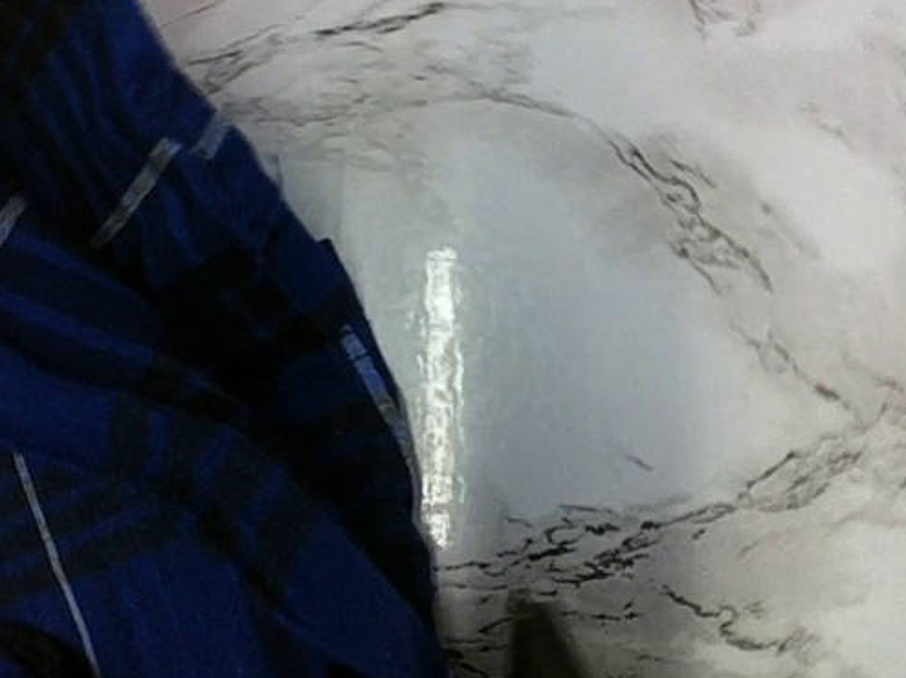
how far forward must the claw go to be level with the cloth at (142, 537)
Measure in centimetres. 1.7 cm
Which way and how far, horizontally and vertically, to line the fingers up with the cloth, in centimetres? left by 5.6 cm / up by 0.5 cm
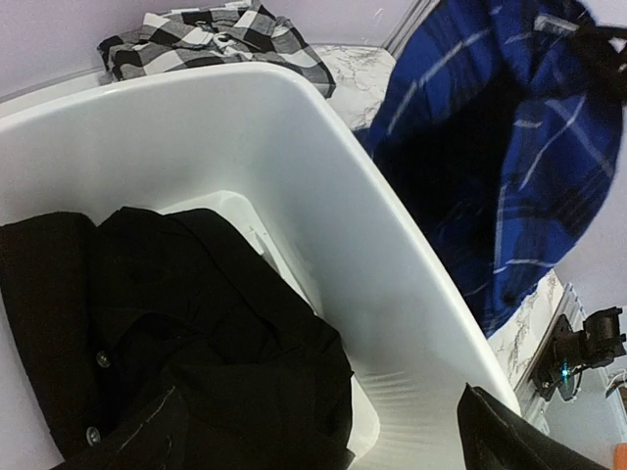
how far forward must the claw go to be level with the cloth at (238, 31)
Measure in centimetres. 35.3 cm
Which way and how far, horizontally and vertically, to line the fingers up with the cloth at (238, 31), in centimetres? left by 10.1 cm / up by 17.8 cm
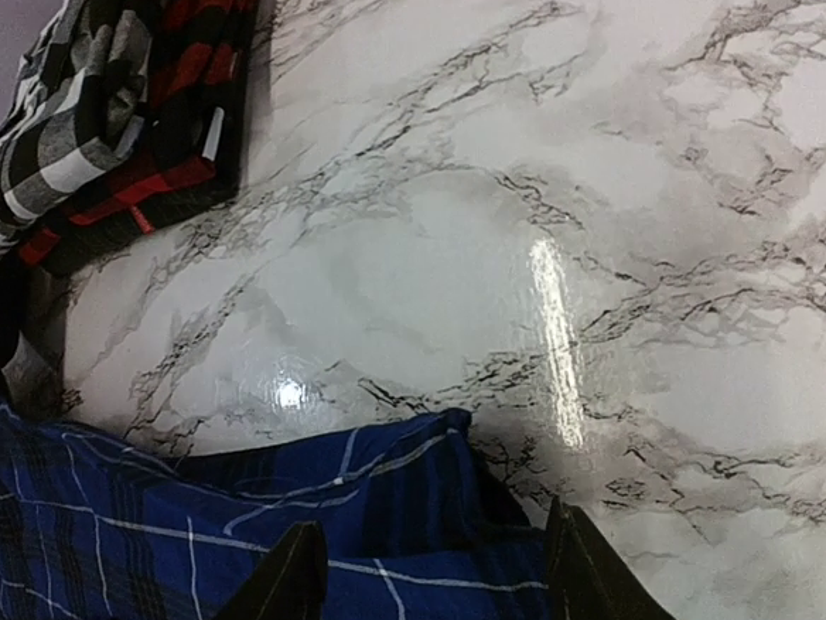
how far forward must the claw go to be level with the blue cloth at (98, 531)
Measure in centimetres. 10.8 cm
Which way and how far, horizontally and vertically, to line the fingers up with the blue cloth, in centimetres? left by 22.9 cm / down by 18.0 cm
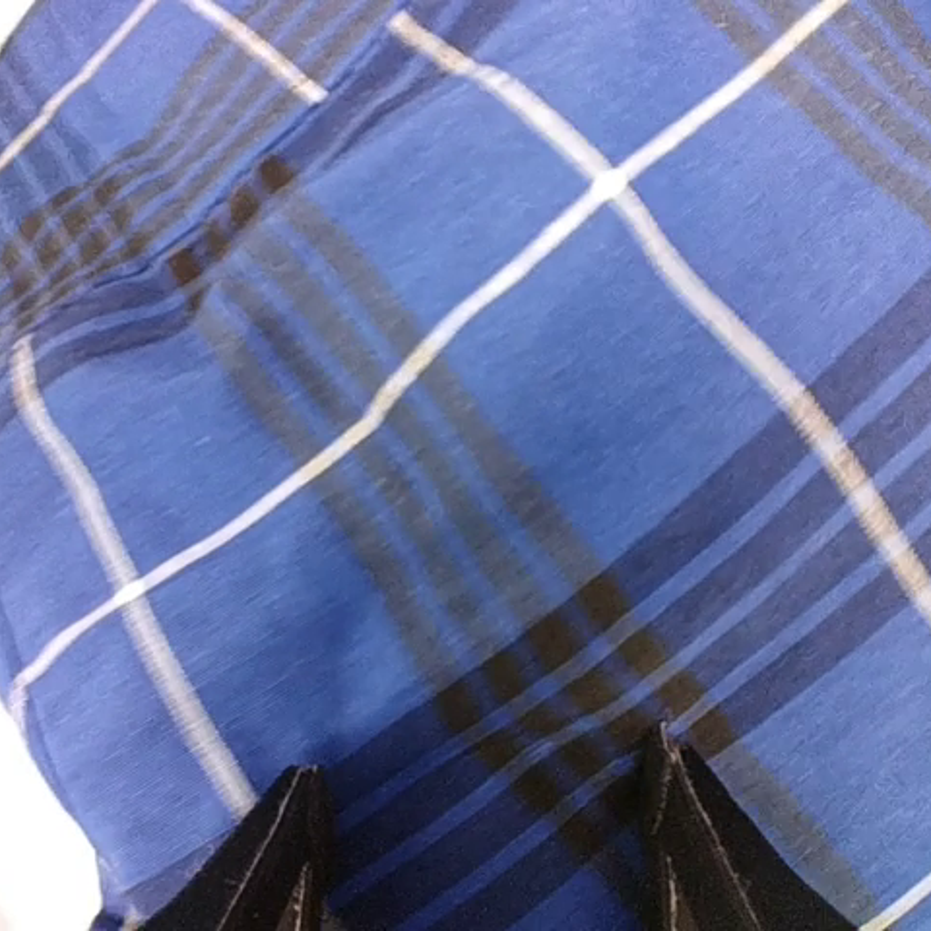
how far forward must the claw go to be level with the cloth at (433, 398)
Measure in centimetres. 3.5 cm
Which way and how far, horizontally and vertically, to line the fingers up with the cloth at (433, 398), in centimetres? left by 0.6 cm / up by 5.1 cm
